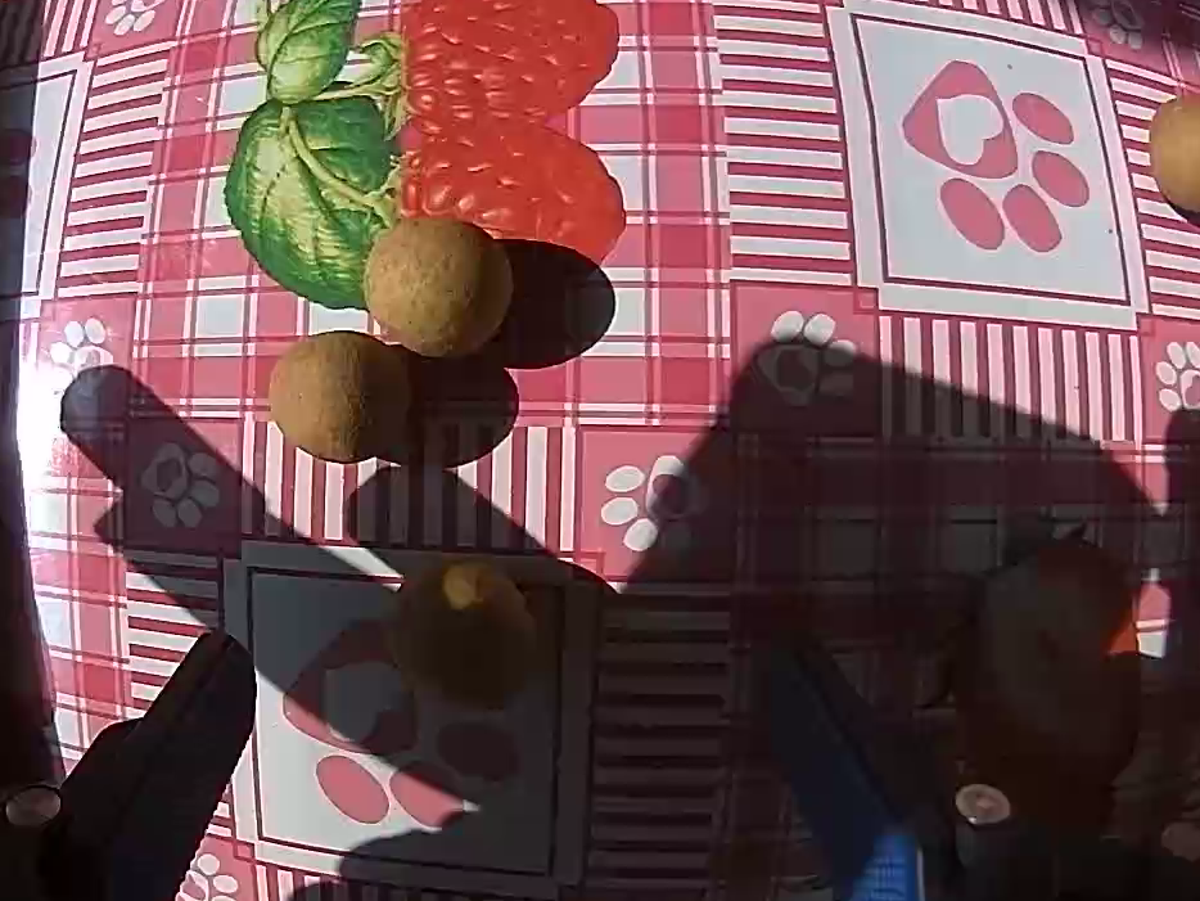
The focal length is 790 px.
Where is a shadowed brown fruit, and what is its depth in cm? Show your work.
Pixel: (334, 387)
Edge pixels: (269, 396), (409, 396)
Span in pixels = 409 − 269 = 140 px
Actual span ≈ 2.5 cm
Distance from the camera = focal length × actual span / span in pixels = 790 × 2.5 / 140 = 14.1 cm
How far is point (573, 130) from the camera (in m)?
0.150
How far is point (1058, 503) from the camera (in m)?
0.133
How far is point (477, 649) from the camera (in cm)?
13.0
